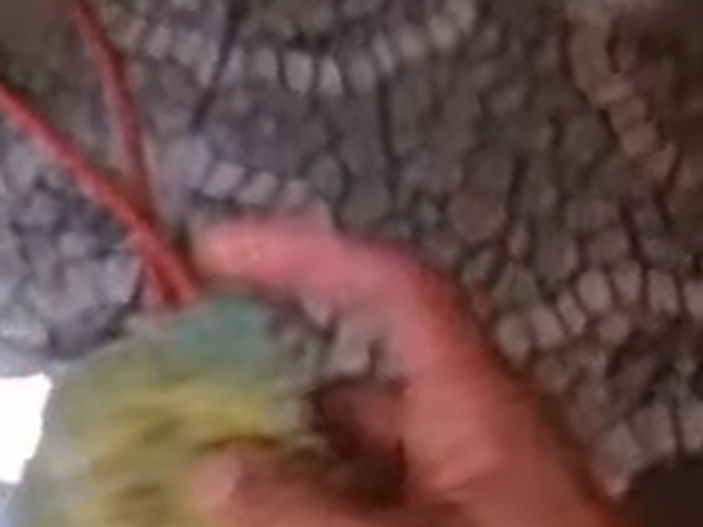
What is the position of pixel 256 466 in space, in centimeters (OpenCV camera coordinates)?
(-2.2, 4.7, 52.7)

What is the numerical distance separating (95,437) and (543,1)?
45.55 inches

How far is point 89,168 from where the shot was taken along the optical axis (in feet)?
5.437

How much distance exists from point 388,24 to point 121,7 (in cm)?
19.7

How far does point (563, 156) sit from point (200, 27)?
290mm

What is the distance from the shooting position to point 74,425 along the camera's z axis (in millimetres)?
549

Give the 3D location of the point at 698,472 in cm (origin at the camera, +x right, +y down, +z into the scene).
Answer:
(23.5, 14.2, 154.4)

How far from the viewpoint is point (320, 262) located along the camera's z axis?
54.1 centimetres

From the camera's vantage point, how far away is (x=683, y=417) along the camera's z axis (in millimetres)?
1551

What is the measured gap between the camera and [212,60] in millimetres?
1686

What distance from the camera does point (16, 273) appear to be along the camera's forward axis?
1612 millimetres

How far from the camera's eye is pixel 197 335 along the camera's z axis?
0.545 metres

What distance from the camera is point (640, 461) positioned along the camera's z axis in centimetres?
155.5

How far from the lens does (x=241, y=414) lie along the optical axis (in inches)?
21.32

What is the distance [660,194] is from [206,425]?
1.103 m

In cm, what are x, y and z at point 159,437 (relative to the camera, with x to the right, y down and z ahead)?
(-4.6, 4.2, 54.6)
